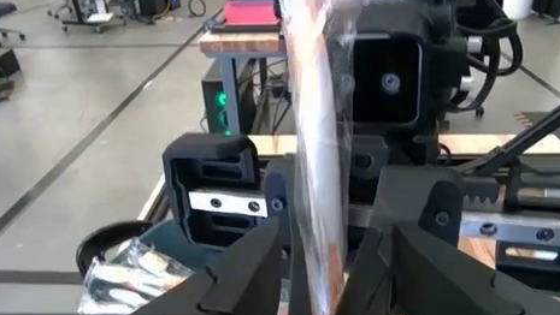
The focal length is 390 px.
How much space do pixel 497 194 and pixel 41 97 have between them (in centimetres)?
403.0

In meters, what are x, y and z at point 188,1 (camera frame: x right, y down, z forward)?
(-1.345, -2.309, 5.987)

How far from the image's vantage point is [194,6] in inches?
235.55

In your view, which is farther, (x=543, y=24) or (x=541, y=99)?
(x=543, y=24)

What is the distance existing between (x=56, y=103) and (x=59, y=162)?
1.115 meters

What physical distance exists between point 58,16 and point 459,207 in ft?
21.623

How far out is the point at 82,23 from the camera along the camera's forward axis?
5434 millimetres

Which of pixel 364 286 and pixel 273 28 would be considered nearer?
pixel 364 286

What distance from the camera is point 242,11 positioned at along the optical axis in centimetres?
185.4

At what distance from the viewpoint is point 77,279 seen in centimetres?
164.5

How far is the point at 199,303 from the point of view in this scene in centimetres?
6.2

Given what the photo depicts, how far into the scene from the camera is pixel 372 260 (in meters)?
0.117

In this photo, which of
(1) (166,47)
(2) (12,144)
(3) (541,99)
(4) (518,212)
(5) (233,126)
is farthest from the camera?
(1) (166,47)

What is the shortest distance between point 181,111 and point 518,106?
2654mm

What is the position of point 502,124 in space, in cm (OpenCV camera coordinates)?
(160.2, -23.8, 270.4)

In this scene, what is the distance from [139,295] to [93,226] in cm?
177.4

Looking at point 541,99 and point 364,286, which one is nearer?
point 364,286

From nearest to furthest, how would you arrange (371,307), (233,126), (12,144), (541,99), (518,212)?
1. (371,307)
2. (518,212)
3. (233,126)
4. (12,144)
5. (541,99)

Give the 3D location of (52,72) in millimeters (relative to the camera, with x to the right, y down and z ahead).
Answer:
(-2274, -846, 4081)

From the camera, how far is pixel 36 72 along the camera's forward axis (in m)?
4.093

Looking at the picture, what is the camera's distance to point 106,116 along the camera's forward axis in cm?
314.3

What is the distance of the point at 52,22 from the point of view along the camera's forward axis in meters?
5.602
